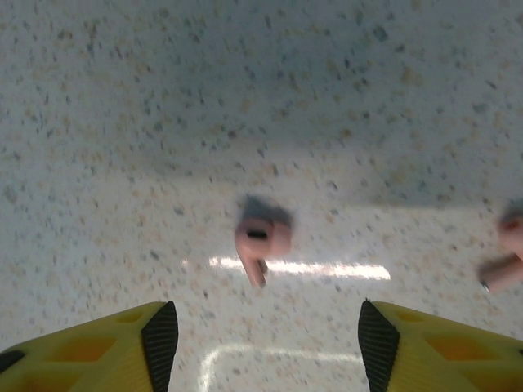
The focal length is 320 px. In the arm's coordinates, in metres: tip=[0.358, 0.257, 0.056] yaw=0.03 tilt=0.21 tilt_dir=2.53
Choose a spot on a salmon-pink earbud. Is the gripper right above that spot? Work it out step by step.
Salmon-pink earbud: at (261, 239)
Going straight down, the gripper lands at: (282, 256)
Gap right in the image ≈ -0.007 m
Gap up in the image ≈ 0.010 m
Image right, in the arm's axes = (cos(yaw), sin(yaw)) = (cos(0.03), sin(0.03)) = (1.000, 0.030)
Image up, in the arm's axes = (-sin(yaw), cos(yaw)) = (-0.030, 1.000)
Move = gap right · image right + gap up · image up = -0.007 · (1.000, 0.030) + 0.010 · (-0.030, 1.000) = (-0.007, 0.010) m
Target = tip + move = (0.358, 0.257) + (-0.007, 0.010) = (0.351, 0.267) m
Distance to move = √((-0.007)² + 0.010²) = 0.012 m
Lined up (within 0.02 m)? 0.012 < 0.02, so yes
